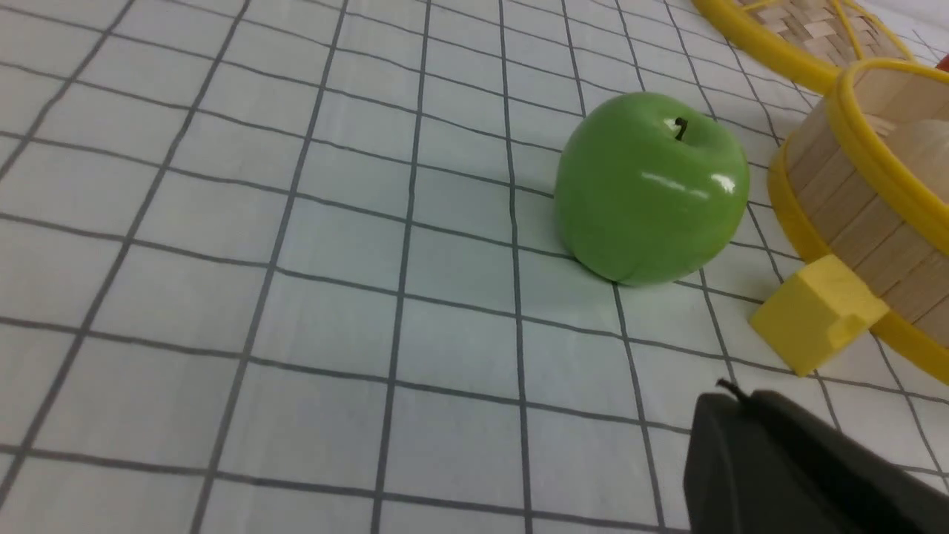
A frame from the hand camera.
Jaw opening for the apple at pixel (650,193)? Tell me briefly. About 76 millimetres across.
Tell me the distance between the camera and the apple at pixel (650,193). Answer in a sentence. That's 254 millimetres.
